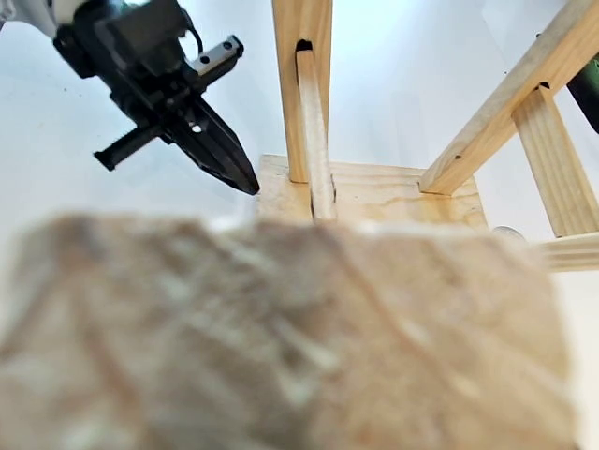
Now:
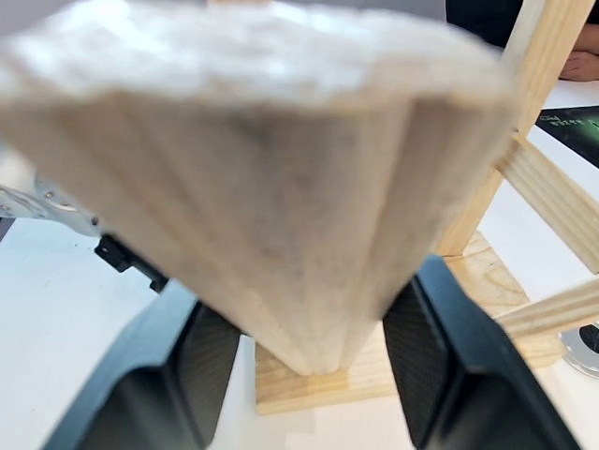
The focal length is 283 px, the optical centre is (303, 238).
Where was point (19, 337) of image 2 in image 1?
[20, 175]
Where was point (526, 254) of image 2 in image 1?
[484, 178]
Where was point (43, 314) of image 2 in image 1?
[41, 156]
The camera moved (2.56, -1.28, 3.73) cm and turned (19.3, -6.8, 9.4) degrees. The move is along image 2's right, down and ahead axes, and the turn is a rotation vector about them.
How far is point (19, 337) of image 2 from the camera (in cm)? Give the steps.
Match in image 1: (20, 175)
Lens distortion: small
Without the rotation = (20, 175) rotated by (-19.3, 6.8, -9.4) degrees = (80, 313)
Disparity in x = 80 - 19 = 61 px
Pixels from centre = 80 - 303 = -223 px
Depth = (focal length * move right - pixels from centre * move ahead) / disparity = (283 * 2.56 - (-223) * 3.73) / 61 = (724.48 - (-831.79)) / 61 = 1556.27 / 61 = 25.5 cm
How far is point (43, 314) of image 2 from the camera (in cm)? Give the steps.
Match in image 1: (41, 156)
Lens distortion: small
Without the rotation = (41, 156) rotated by (-19.3, 6.8, -9.4) degrees = (99, 293)
Disparity in x = 99 - 43 = 56 px
Pixels from centre = 99 - 303 = -204 px
Depth = (focal length * move right - pixels from centre * move ahead) / disparity = (283 * 2.56 - (-204) * 3.73) / 56 = (724.48 - (-760.92)) / 56 = 1485.4 / 56 = 26.5 cm
